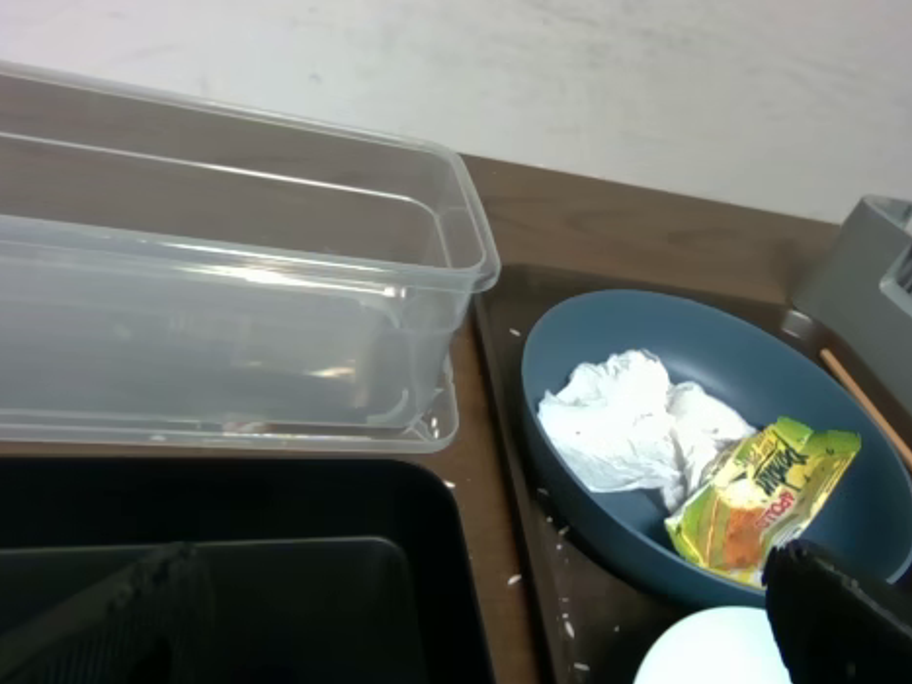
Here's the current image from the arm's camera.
Suppose the gripper extends 350 millimetres forward. Do the fingertips end up beyond the point level with the snack wrapper? Format: JSON -> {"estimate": true}
From the camera's view, does the gripper sit left or right of the white tissue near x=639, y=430? Format: JSON -> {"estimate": "left"}
If the gripper heads right from where it is now, is it moving toward the snack wrapper? Format: JSON -> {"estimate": true}
